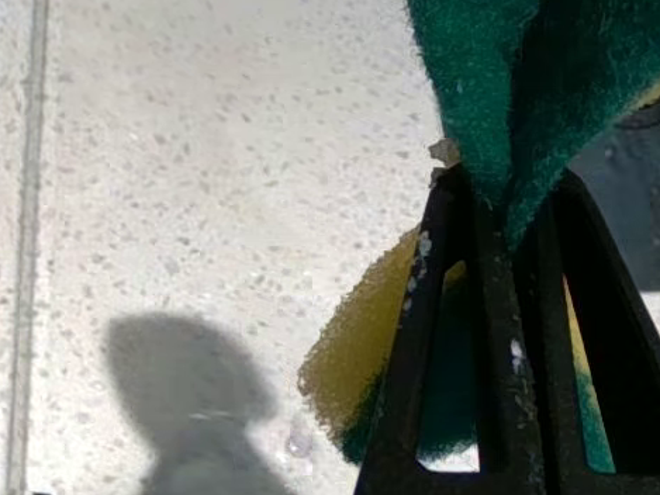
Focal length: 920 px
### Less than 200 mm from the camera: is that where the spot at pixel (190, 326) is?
no

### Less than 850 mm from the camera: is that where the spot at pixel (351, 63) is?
yes

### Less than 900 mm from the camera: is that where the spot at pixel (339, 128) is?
yes

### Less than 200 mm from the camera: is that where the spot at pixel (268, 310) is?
no

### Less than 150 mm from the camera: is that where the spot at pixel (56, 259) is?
no

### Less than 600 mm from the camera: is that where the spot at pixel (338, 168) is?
yes

